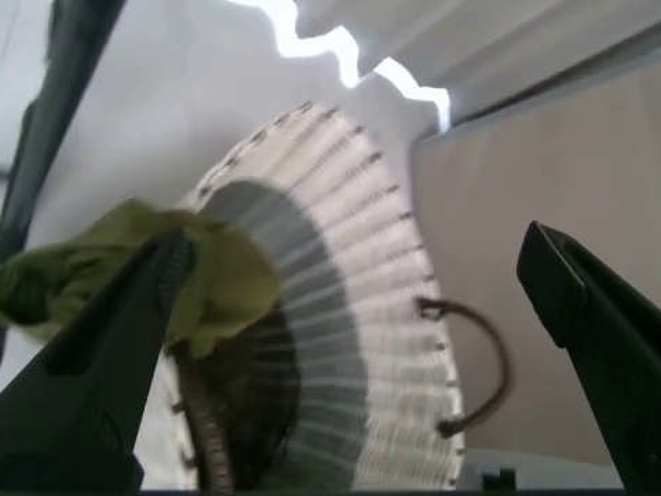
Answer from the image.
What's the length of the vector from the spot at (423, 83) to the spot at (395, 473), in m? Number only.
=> 1.077
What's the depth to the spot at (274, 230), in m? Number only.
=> 0.624
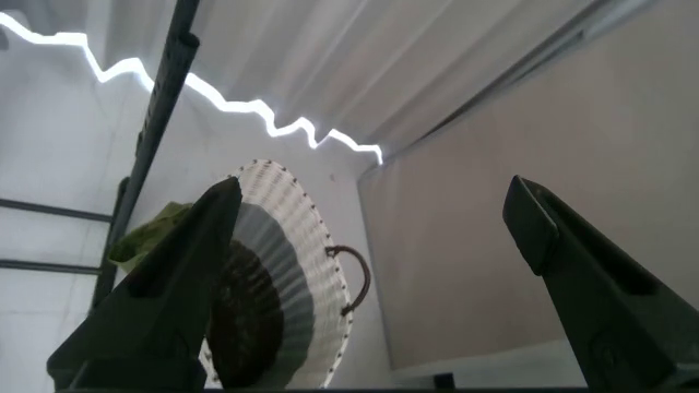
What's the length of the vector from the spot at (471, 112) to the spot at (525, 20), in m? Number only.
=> 0.326
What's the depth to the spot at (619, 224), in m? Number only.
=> 0.841
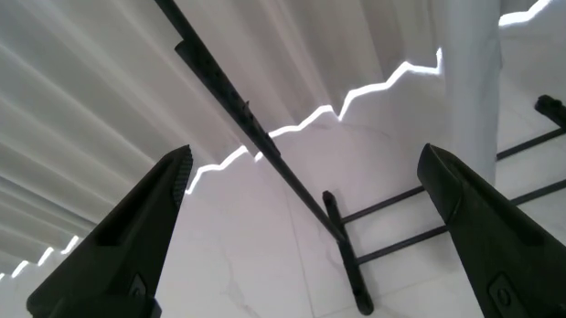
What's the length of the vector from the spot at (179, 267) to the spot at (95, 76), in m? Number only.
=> 0.751
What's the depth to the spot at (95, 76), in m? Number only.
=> 1.023
